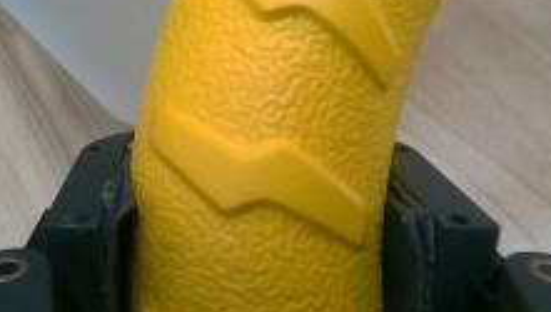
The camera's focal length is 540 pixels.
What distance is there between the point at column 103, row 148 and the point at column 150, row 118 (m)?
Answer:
0.022 meters.
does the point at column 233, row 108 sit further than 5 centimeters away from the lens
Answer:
Yes.
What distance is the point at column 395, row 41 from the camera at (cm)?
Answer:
7.1 centimeters.
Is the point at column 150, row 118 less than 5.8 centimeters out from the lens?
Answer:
No.
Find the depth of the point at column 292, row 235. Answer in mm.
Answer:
70 millimeters.
